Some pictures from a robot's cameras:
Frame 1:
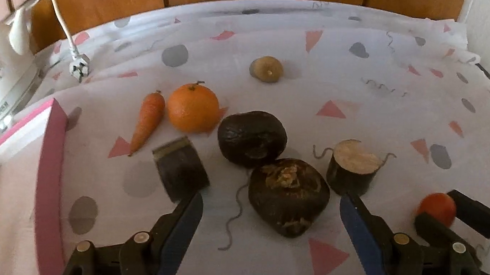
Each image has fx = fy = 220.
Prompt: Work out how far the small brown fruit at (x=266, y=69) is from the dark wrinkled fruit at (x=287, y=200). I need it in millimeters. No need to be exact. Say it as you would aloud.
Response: one hundred thirty-six millimetres

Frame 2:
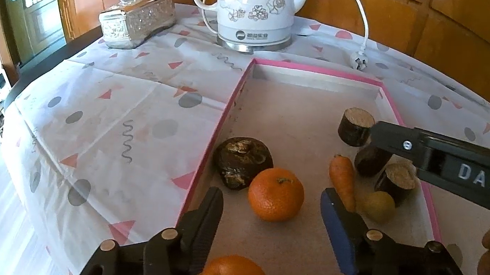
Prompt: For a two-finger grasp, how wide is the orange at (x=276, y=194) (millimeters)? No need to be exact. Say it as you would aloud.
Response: thirty-eight millimetres

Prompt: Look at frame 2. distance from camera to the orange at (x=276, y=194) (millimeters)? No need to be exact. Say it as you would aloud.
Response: one hundred thirty-seven millimetres

